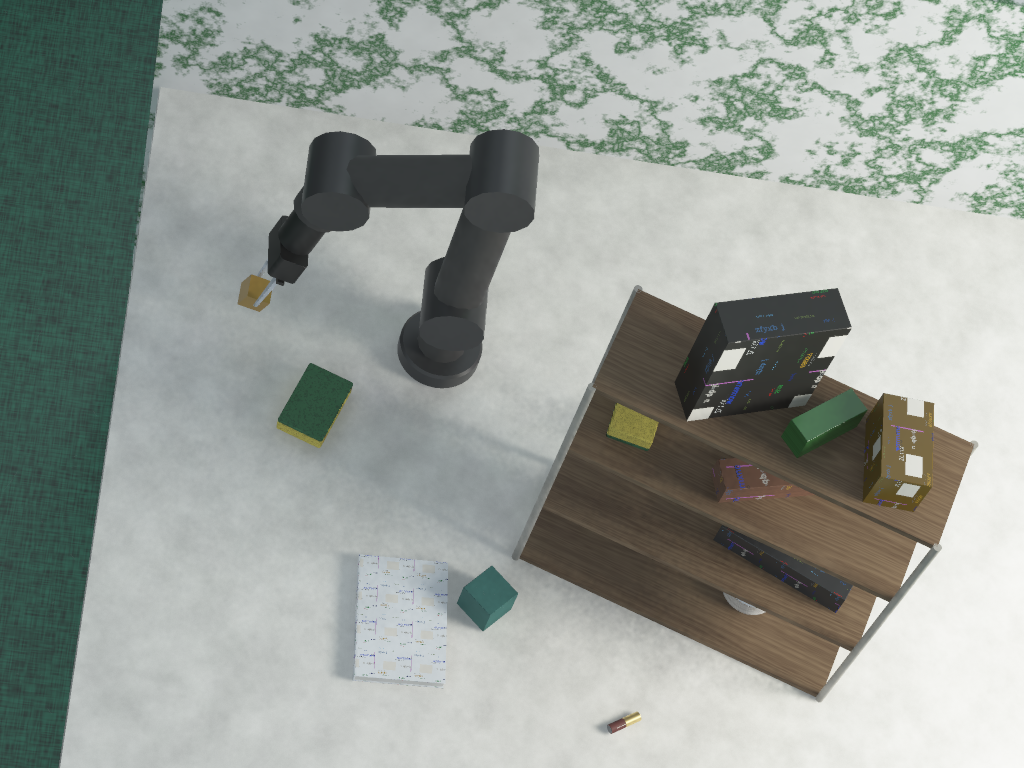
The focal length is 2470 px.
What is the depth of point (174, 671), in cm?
342.7
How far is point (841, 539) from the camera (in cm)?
334.2
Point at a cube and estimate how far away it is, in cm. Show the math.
Position in the image: (487, 598)
Endpoints: (468, 615), (505, 581)
Span in the image = √((505 - 468)² + (615 - 581)²) = 50 px
Real span ≈ 7.4 cm
Distance from the camera = focal length × real span / span in the image = 2470 × 7.4 / 50 = 365.6 cm
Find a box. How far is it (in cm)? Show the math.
Position in the image: (898, 452)
Endpoints: (896, 508), (901, 396)
Span in the image = √((901 - 896)² + (508 - 396)²) = 112 px
Real span ≈ 14.6 cm
Distance from the camera = focal length × real span / span in the image = 2470 × 14.6 / 112 = 322.0 cm
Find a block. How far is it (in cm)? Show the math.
Position in the image: (824, 423)
Endpoints: (786, 443), (862, 403)
Span in the image = √((862 - 786)² + (443 - 403)²) = 86 px
Real span ≈ 11.3 cm
Distance from the camera = focal length × real span / span in the image = 2470 × 11.3 / 86 = 324.5 cm
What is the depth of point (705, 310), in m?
3.90
